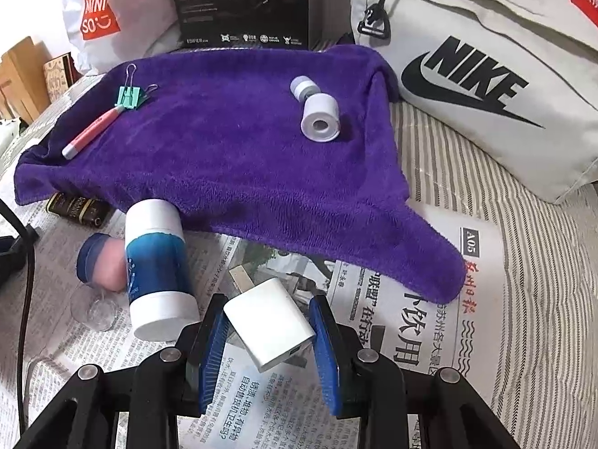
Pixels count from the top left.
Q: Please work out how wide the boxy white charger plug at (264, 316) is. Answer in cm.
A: roughly 2.4 cm
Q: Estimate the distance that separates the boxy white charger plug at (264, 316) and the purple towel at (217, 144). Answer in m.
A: 0.160 m or so.
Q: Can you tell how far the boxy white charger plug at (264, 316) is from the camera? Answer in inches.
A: Roughly 3.9 in from the viewpoint.
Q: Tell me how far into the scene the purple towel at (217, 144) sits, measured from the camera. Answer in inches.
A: I'd say 8.5 in.
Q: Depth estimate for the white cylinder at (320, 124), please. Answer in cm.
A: Around 20.0 cm.
